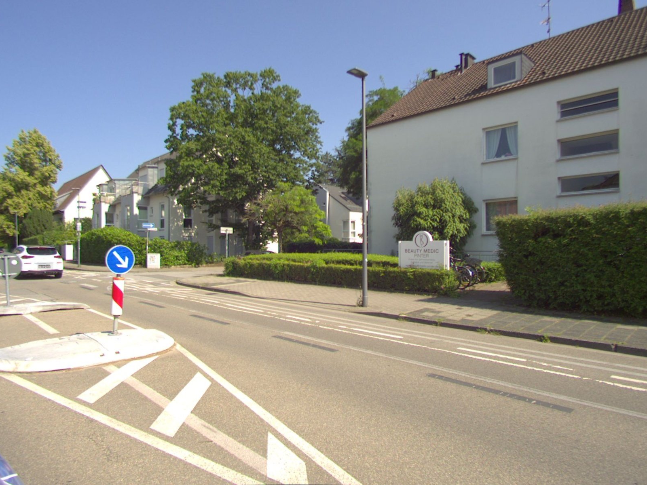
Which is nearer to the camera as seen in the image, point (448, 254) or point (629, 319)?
point (629, 319)

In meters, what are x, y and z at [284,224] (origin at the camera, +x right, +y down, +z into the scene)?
(-2.11, -0.94, 21.66)

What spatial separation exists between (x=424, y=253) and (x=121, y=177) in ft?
138

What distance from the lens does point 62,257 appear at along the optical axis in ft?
58.9

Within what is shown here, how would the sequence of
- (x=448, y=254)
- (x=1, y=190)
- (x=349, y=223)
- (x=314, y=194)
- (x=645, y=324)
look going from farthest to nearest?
1. (x=1, y=190)
2. (x=349, y=223)
3. (x=314, y=194)
4. (x=448, y=254)
5. (x=645, y=324)

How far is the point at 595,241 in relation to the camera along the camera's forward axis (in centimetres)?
896

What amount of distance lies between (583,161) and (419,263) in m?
7.31

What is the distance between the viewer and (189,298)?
35.8 ft

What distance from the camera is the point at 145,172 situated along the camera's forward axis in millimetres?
37822

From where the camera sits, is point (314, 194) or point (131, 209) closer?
point (314, 194)

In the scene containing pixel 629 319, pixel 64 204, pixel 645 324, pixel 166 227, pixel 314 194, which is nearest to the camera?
pixel 645 324

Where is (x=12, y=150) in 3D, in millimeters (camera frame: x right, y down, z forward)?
(-47153, -13648, 58117)

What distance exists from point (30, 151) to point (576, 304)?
242ft

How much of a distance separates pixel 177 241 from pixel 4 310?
20742 mm

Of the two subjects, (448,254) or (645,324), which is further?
(448,254)

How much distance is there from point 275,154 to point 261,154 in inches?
76.5

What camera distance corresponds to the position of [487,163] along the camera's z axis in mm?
17098

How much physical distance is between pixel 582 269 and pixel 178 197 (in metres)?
28.3

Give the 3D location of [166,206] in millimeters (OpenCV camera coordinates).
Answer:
(-13751, -3042, 34513)

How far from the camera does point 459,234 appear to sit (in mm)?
16765

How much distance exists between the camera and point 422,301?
10.4 metres

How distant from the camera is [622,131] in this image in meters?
14.1

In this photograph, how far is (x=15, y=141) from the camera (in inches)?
2319
